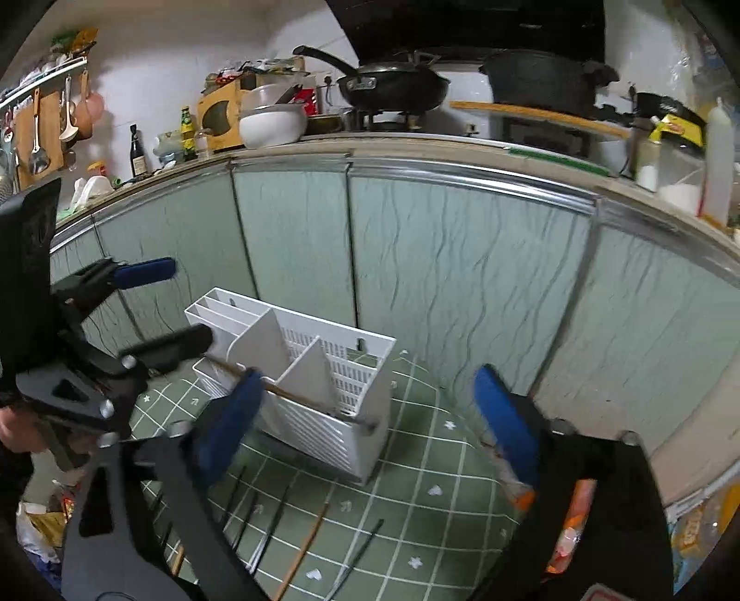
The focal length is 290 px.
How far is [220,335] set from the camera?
265 mm

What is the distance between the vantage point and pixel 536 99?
0.409 meters

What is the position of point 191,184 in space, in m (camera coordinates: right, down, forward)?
(-0.499, -0.315, 0.646)

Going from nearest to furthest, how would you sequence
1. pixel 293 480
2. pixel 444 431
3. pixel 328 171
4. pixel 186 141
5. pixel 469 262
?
1. pixel 293 480
2. pixel 444 431
3. pixel 469 262
4. pixel 328 171
5. pixel 186 141

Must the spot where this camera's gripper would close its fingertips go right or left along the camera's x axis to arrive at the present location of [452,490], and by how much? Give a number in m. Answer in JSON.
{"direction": "right", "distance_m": 0.103}

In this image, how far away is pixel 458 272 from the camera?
49.0 cm

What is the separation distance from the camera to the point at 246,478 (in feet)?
0.940

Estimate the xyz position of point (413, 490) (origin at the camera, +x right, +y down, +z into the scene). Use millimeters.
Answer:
(56, 235, 282)

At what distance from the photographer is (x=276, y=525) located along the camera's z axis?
0.238 m

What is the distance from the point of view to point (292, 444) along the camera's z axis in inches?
11.60

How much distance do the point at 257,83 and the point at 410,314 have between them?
3.127 ft

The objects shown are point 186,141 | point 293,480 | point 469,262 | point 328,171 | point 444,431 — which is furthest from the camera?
point 186,141

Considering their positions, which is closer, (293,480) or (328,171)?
(293,480)

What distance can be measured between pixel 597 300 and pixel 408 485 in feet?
1.258

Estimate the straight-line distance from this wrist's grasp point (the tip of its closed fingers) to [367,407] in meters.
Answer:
0.101

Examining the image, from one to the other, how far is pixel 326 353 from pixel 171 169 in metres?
0.724

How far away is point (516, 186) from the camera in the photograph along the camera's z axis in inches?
14.04

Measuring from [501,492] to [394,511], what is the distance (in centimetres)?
13.5

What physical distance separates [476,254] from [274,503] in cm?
47.8

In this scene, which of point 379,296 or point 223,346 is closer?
point 223,346

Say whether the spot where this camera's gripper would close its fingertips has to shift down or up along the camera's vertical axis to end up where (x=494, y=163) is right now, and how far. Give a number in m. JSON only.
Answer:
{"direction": "up", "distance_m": 0.234}

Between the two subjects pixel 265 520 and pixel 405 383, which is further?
pixel 405 383

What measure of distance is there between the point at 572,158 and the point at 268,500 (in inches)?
27.06

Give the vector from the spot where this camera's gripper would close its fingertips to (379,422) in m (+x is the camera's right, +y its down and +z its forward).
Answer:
(0.011, 0.090, 0.136)

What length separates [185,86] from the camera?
828mm

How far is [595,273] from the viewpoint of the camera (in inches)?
12.67

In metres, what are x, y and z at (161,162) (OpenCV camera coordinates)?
(-0.893, -0.582, 0.888)
